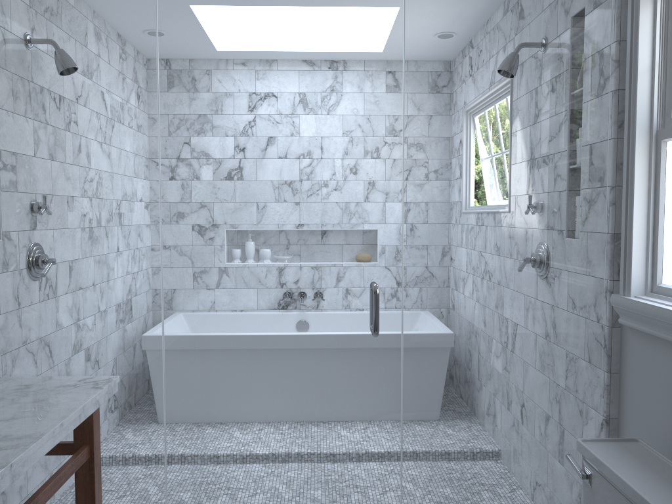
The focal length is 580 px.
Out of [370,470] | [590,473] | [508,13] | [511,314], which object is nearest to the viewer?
[590,473]

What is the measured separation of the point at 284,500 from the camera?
4000mm

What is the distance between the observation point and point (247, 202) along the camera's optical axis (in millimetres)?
6307

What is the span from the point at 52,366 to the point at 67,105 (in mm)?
2545

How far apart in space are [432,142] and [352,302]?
7.12ft

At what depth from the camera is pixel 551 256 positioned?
4.93 metres

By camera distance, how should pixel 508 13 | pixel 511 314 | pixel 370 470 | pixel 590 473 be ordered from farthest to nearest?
pixel 508 13 → pixel 511 314 → pixel 370 470 → pixel 590 473

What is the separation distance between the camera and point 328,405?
4947mm

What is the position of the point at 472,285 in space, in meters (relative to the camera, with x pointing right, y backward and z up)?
(1.34, -5.72, -0.33)

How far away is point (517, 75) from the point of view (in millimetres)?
5928

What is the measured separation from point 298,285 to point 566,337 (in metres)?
2.64

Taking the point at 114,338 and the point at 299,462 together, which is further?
the point at 114,338

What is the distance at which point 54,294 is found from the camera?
4.76 m

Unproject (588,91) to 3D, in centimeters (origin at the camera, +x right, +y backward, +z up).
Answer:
(231, -532, 147)

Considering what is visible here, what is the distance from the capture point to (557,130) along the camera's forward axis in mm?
5365

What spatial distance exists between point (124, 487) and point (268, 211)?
3.05m

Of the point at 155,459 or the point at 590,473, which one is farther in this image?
the point at 155,459

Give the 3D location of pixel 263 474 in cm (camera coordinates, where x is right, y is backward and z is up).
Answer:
(-53, -427, -163)

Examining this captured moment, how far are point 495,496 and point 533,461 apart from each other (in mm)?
402

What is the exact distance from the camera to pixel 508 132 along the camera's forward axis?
6067 millimetres

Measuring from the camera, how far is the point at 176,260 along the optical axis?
611 centimetres

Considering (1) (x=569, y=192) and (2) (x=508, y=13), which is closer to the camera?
(1) (x=569, y=192)

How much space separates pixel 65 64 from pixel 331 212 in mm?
2916
